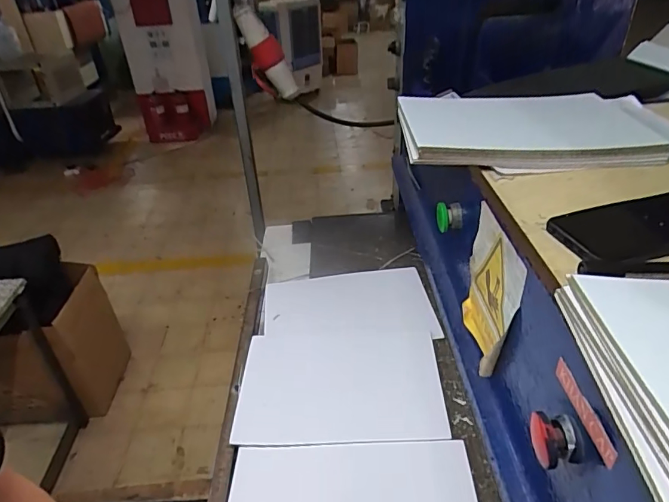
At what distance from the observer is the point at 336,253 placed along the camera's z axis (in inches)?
39.74

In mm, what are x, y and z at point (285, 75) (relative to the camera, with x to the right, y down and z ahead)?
(-118, -420, 1107)

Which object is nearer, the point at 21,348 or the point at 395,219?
the point at 395,219

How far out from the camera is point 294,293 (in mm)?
886

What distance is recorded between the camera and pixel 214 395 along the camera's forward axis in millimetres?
1879

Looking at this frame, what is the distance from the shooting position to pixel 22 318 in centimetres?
149.5

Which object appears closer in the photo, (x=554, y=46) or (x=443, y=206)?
(x=443, y=206)

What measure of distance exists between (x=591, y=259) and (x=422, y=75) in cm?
70.5

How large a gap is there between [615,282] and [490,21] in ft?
2.418

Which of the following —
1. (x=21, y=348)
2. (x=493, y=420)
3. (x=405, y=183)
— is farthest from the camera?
(x=21, y=348)

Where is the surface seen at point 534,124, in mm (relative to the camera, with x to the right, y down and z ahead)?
(346, -218, 797)

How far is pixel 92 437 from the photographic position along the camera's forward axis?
1839mm

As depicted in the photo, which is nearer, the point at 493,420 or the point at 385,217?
the point at 493,420

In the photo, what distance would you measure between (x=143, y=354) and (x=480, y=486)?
6.048 ft

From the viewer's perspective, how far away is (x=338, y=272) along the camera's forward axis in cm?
93.3

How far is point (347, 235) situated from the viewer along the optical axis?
106.9cm

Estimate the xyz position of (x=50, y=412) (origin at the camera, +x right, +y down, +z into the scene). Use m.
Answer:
(-1.085, 0.618, 1.768)

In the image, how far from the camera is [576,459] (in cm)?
33.3

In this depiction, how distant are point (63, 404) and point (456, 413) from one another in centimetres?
167.5

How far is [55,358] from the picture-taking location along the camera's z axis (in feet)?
5.191

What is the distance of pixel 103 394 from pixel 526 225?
190.8 centimetres

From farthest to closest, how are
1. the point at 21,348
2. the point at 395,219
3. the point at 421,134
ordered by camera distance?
the point at 21,348
the point at 395,219
the point at 421,134

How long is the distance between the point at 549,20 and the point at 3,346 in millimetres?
1834
